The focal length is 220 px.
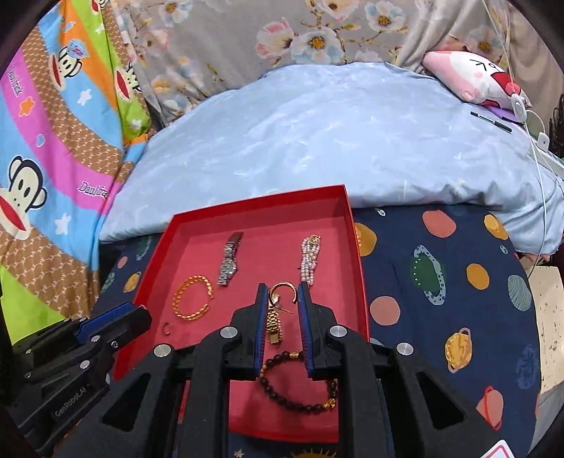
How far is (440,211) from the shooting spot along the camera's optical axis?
0.231 meters

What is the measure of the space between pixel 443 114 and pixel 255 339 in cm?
60.1

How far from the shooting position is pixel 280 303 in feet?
0.714

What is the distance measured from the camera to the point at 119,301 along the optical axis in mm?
278

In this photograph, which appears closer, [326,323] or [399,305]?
[326,323]

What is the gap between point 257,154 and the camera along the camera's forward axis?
0.368 m

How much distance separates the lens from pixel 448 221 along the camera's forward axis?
219 mm

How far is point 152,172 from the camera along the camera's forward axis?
466 millimetres

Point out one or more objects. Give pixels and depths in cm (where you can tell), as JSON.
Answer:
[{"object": "monkey-print blanket", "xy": [53, 141]}, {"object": "gold watch", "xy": [273, 322], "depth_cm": 19.6}, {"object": "gold hoop earring", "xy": [282, 291]}, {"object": "pink plush pillow", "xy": [472, 78]}, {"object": "red tray", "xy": [353, 247]}, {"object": "dark bead bracelet", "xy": [296, 384]}]

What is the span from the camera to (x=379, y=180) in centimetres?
25.5

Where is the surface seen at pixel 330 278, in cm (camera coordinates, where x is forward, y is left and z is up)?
(22.1, -4.9, -4.3)

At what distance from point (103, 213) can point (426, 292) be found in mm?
644

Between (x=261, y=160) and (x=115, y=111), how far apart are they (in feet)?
2.250

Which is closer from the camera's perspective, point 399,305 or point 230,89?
point 399,305

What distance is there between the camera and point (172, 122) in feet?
3.033

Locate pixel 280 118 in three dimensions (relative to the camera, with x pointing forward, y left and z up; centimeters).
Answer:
(47.1, 0.6, 28.5)

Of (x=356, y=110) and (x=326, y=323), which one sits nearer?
(x=326, y=323)

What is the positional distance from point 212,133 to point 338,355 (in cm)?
60.4
